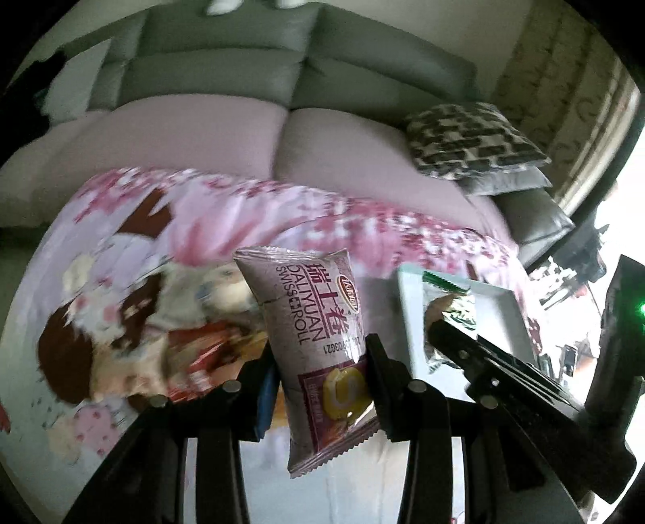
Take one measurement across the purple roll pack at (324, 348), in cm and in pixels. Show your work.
Physical size ≈ 3.9 cm
Endpoints: (276, 361), (364, 338)
Size in pixels = √((364 - 276)² + (361 - 338)²) = 91 px
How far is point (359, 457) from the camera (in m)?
0.21
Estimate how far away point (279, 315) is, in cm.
9.8
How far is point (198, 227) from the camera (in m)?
0.32
